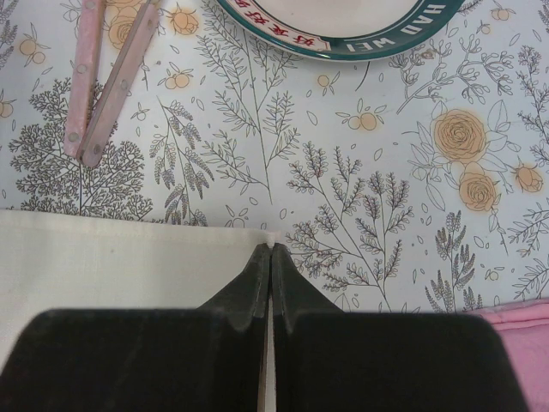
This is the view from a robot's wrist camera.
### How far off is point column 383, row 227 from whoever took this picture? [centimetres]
Somewhere near 21.9 cm.

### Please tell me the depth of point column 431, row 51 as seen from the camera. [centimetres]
Close to 24.4 cm.

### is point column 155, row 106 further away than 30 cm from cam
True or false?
False

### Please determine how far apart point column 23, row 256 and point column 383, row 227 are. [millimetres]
Approximately 224 mm.

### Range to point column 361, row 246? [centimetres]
21.6 cm from the camera.

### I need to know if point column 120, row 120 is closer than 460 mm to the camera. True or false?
True

